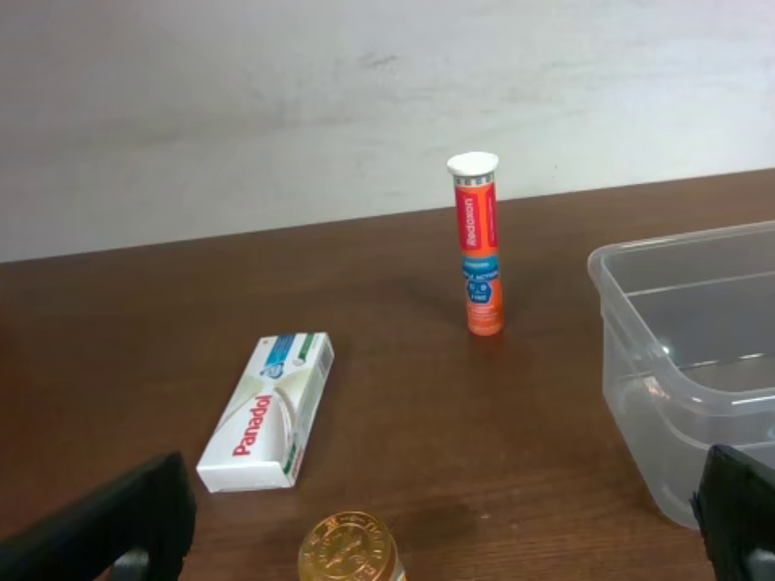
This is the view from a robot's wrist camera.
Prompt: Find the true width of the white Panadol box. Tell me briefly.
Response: 0.056 metres

